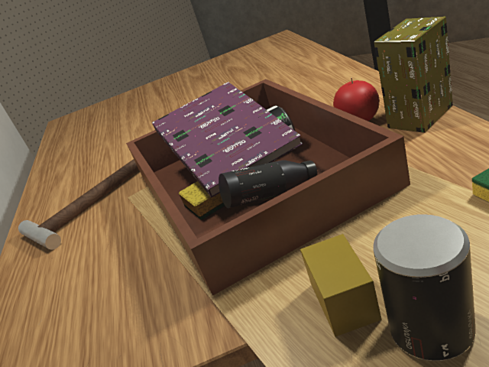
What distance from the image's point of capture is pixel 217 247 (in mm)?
534

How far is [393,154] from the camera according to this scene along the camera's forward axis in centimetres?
59.0

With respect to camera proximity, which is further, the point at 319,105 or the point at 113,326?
the point at 319,105

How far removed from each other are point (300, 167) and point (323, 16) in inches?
133.47

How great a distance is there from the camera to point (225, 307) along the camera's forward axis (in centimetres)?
53.5

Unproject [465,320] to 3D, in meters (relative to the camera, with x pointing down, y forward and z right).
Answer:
(0.113, 0.382, 0.182)

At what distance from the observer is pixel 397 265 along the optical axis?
360 mm

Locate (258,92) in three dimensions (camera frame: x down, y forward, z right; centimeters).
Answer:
(-17.8, 91.2, 2.8)

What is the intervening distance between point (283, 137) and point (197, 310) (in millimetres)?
278

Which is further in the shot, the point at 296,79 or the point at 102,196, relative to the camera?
the point at 296,79

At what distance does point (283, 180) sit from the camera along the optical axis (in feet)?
2.034

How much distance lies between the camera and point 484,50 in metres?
3.132

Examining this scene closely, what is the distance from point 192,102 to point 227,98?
0.064m

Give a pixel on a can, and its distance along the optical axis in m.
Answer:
[427, 286], 0.354 m

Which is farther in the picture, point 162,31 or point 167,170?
point 162,31

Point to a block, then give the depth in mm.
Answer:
(341,285), 436 mm

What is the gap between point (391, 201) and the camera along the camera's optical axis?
1.983 ft

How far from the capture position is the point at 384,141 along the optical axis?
589 millimetres

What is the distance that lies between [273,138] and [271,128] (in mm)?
27
